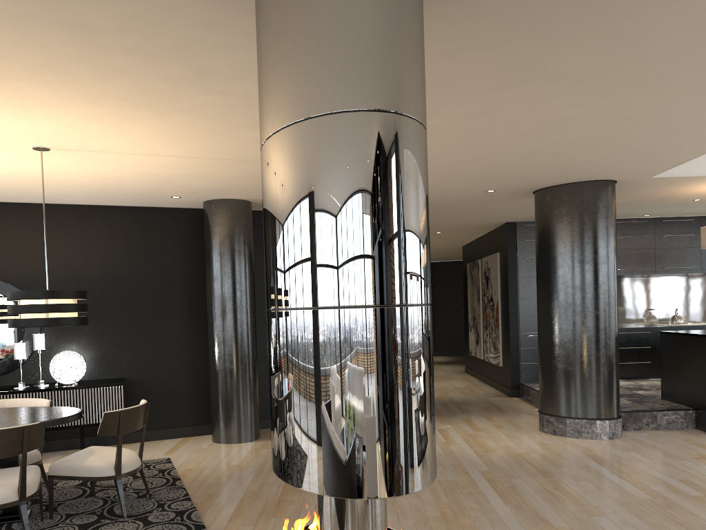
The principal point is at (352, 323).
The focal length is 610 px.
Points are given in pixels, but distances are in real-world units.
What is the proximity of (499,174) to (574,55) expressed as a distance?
283 cm

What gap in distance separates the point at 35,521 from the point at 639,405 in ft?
20.8

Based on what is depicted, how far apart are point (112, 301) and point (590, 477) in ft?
17.4

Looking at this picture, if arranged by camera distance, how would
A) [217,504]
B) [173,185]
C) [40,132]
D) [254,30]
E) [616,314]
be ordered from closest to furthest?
[254,30] < [40,132] < [217,504] < [173,185] < [616,314]

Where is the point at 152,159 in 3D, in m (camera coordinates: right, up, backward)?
(-1.63, 1.33, -4.95)

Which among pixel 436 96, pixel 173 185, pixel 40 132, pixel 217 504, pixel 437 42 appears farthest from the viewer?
pixel 173 185

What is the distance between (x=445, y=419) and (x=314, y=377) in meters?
6.21

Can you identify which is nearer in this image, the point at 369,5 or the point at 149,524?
the point at 369,5

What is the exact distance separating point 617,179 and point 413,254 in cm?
529

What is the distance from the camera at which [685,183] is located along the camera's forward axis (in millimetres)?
6717

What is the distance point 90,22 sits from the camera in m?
2.60

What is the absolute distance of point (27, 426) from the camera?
3886 mm

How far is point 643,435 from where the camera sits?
658 centimetres

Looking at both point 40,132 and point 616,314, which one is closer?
point 40,132

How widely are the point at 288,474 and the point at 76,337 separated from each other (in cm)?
556

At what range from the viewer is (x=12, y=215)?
6.55 meters

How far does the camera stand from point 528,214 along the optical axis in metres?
8.78

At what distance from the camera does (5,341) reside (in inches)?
257

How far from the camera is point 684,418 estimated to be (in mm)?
6835

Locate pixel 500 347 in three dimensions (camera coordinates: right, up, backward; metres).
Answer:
(2.42, -0.40, -10.02)

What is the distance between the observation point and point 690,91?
3717mm

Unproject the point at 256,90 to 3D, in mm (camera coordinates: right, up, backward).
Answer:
(-547, 1325, -3459)

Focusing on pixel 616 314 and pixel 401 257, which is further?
pixel 616 314
